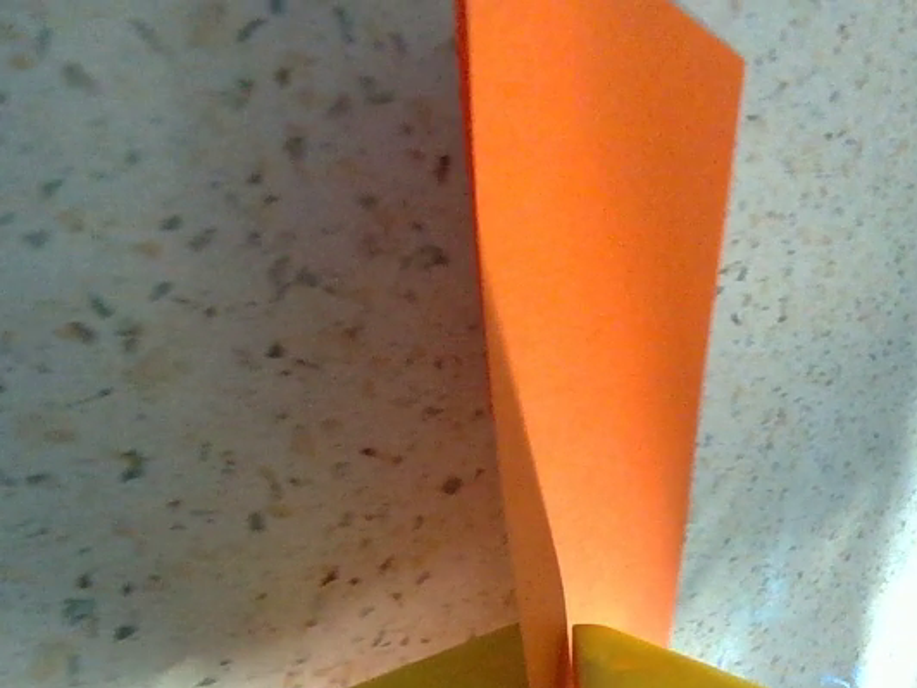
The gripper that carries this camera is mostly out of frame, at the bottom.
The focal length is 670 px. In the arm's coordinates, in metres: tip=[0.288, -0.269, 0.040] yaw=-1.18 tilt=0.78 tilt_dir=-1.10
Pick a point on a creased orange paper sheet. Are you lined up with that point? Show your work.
Creased orange paper sheet: pixel (604, 102)
Spot straight below the gripper: (439, 568)
Error right in the image ≈ 0.037 m
Error up in the image ≈ 0.071 m
Image right, in the arm's axes = (cos(yaw), sin(yaw)) = (cos(-1.18), sin(-1.18)) = (0.381, -0.925)
Image up, in the arm's axes = (-sin(yaw), cos(yaw)) = (0.925, 0.381)
Move = error right * image right + error up * image up = 0.037 * (0.381, -0.925) + 0.071 * (0.925, 0.381) = (0.080, -0.007) m
New position = tip + move = (0.288, -0.269) + (0.080, -0.007) = (0.368, -0.276) m
Distance to move = sqrt(0.080^2 + (-0.007)^2) = 0.080 m
Lined up (within 0.02 m)? 0.080 >= 0.02, so no
